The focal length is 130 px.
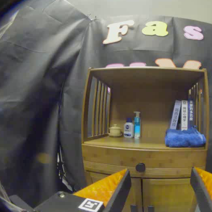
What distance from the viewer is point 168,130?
1.886ft

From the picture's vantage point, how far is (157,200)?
0.42 m

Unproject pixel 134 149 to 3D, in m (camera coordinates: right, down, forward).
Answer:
(0.104, 0.194, 0.482)

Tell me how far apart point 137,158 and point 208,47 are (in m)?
1.12

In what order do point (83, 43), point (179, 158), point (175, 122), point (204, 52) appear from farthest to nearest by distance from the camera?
point (83, 43) > point (204, 52) > point (175, 122) > point (179, 158)

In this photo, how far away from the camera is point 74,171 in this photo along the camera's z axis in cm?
94.0

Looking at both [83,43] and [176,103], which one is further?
[83,43]

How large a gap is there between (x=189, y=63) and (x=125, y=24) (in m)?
0.70

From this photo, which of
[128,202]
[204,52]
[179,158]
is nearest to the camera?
[179,158]

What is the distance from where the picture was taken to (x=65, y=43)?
0.99m

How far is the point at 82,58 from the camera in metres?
1.04

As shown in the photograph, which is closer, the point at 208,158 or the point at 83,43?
the point at 208,158

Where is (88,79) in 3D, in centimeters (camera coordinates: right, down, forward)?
(-9.3, -14.6, 63.9)

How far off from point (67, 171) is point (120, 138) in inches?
25.00

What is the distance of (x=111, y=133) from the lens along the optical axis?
0.82 metres

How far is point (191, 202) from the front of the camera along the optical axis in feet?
1.17

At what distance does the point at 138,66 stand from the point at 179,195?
95.0 centimetres

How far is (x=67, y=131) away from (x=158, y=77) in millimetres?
756

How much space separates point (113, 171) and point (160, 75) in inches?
22.26

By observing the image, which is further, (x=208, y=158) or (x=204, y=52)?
(x=204, y=52)

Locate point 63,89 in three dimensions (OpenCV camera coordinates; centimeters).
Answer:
(-35.6, -15.2, 102.2)

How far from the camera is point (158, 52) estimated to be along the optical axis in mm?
871

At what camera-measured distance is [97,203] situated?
6.8 cm
